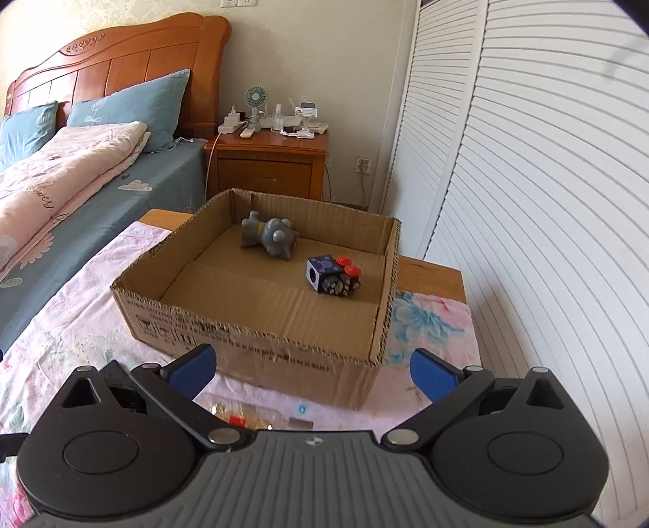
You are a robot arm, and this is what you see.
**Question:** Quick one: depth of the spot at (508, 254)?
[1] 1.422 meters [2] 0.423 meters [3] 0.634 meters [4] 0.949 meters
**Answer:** 2

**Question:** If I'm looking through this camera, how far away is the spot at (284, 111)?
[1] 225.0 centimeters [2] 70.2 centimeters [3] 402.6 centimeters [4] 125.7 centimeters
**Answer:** 4

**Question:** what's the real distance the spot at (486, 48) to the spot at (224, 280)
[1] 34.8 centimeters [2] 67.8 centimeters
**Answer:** 2

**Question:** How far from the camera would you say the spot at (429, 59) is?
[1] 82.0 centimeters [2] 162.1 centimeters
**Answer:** 1

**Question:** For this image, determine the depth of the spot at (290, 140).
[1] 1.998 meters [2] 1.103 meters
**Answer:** 2

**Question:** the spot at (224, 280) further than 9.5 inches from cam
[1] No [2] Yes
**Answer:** 2

